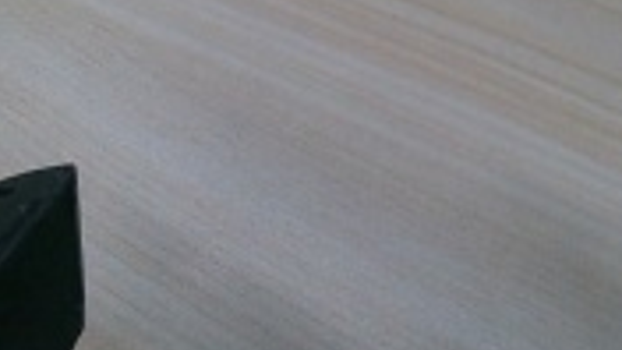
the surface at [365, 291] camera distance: 13 cm.
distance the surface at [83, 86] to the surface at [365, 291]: 7 cm.
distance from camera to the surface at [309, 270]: 13 cm.
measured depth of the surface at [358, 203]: 14 cm.
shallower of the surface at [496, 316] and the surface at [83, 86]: The surface at [496, 316].
